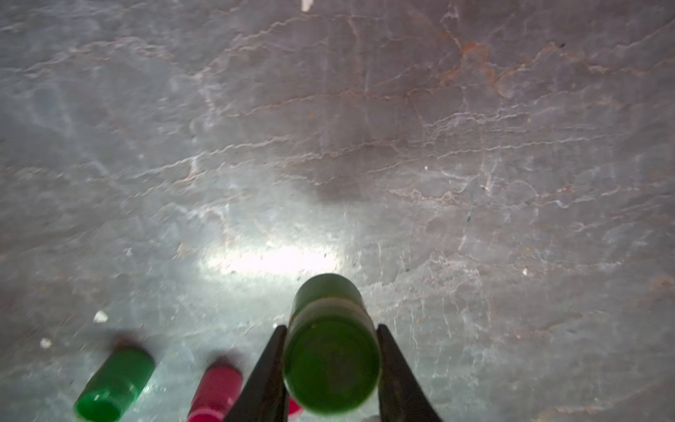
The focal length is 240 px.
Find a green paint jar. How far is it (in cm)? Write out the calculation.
Pixel: (331, 352)
Edge pixels: (285, 344), (377, 344)
Apparent size = 377 − 285 = 92 px
True size ≈ 3.1 cm
Distance from the camera = focal length × true size / apparent size = 240 × 3.1 / 92 = 8.1 cm
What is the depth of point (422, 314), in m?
0.196
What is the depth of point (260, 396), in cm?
6.4
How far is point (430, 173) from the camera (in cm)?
15.9
